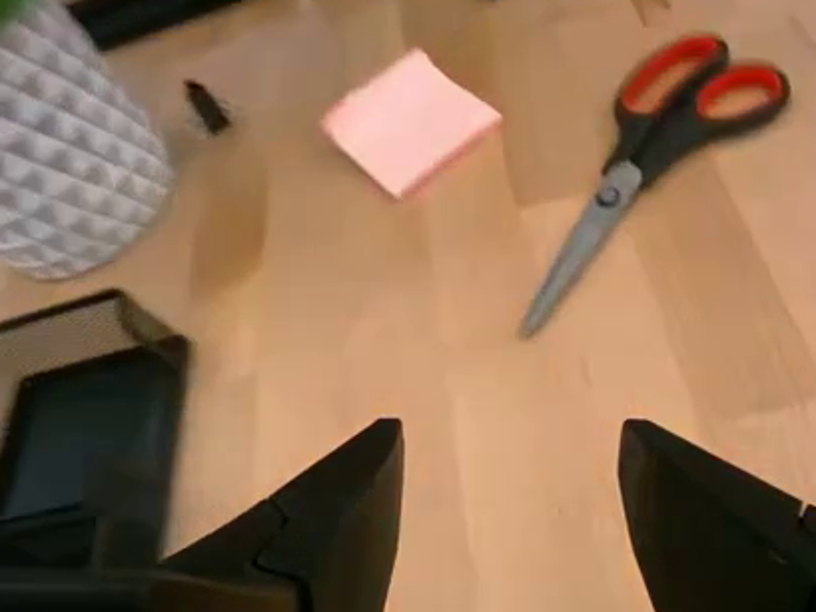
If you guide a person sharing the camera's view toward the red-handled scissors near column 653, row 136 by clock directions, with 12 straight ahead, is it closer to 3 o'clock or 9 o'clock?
3 o'clock

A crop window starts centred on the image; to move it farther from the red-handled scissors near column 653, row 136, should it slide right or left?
Left

